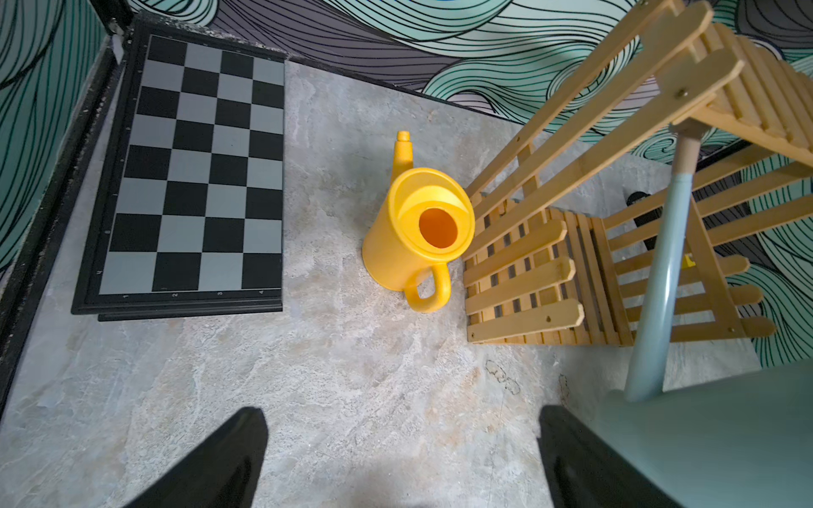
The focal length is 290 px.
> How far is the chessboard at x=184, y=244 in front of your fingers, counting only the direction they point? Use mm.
Approximately 187 millimeters
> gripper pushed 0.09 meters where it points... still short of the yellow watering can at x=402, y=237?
Yes
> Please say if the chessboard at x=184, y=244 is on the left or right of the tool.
Left
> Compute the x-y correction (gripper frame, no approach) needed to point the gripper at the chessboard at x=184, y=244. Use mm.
Left: 207 millimeters, down: 24 millimeters
